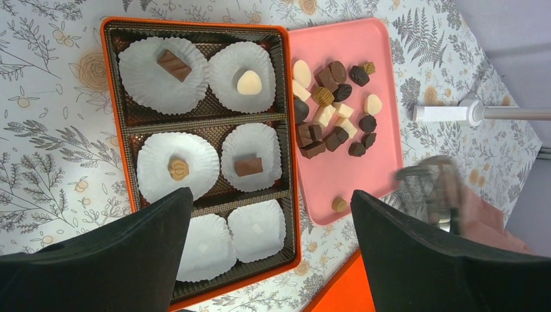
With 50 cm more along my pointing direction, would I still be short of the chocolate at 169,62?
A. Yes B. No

B.

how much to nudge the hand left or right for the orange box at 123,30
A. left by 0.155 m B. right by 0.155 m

A.

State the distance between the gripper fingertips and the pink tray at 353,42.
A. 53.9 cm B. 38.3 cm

B.

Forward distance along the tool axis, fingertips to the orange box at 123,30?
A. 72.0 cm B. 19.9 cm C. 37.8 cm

B.

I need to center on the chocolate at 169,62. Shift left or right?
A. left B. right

A.

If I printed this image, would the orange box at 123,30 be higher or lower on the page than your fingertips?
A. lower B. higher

B.

